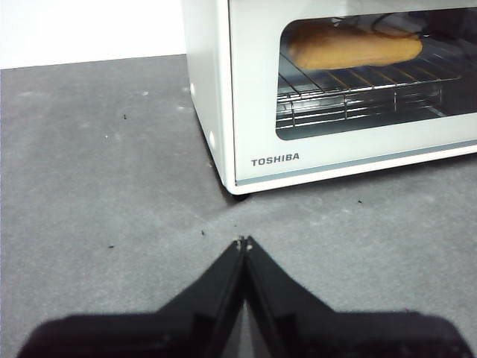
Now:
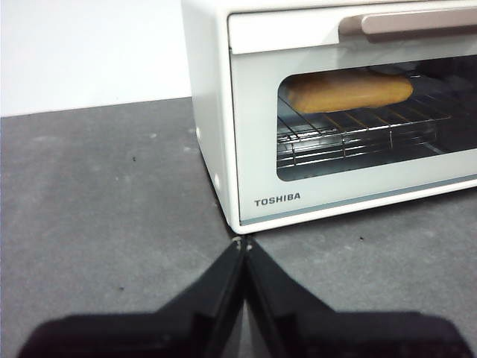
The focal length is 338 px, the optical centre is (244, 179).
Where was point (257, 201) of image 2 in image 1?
[254, 161]
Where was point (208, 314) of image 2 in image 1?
on the gripper
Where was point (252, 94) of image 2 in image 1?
[252, 39]
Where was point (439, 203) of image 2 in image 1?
[440, 169]
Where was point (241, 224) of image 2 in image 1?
[236, 184]
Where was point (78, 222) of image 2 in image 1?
[66, 180]
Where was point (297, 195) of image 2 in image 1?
[296, 156]
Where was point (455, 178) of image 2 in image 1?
[459, 142]
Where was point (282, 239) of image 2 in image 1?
[278, 201]
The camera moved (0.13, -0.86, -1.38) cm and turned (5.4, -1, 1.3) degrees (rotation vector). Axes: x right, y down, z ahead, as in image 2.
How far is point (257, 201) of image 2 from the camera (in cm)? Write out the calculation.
Same point in image 1: (254, 161)
Lens distortion: small
Without the rotation = (254, 161) rotated by (-5.4, 1, -1.3) degrees = (260, 193)
Parallax in y = 193 − 201 = -8 px, too small to triangulate
Depth ≈ 28.4 cm
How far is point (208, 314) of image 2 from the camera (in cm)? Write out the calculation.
Same point in image 1: it moves with the camera, so can't triangulate
Depth ≈ 7.7 cm
